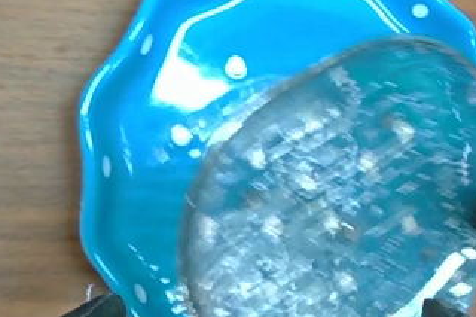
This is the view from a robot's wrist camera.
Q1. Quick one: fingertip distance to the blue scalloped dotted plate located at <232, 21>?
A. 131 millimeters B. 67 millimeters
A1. A.

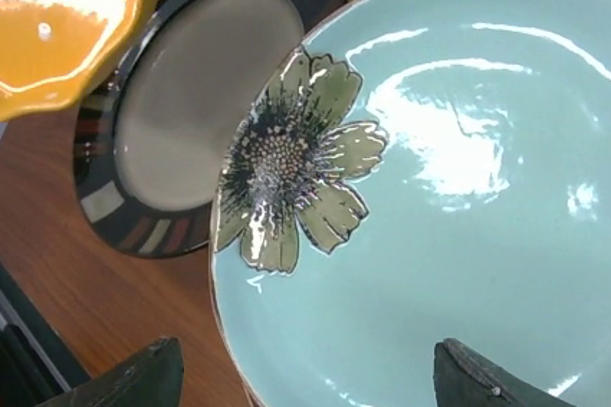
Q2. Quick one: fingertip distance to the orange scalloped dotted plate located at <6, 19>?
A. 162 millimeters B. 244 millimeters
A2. B.

